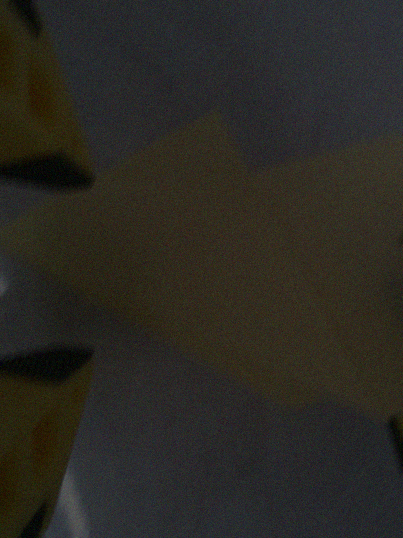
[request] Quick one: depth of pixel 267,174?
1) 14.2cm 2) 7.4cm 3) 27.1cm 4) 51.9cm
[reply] 1
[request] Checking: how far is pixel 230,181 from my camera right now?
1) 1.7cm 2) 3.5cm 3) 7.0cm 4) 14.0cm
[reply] 4
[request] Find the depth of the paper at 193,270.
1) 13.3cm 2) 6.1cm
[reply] 1
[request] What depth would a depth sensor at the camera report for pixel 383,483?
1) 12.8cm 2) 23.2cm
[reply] 1
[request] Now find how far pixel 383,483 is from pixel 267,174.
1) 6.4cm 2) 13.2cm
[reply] 2
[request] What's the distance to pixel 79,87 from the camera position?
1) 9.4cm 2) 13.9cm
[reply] 2
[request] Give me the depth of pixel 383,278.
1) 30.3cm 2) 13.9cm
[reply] 2
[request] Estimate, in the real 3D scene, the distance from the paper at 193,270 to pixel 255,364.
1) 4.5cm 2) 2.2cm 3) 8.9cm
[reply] 1
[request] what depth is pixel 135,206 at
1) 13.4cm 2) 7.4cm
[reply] 1
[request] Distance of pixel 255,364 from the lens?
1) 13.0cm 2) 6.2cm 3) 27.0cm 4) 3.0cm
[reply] 1
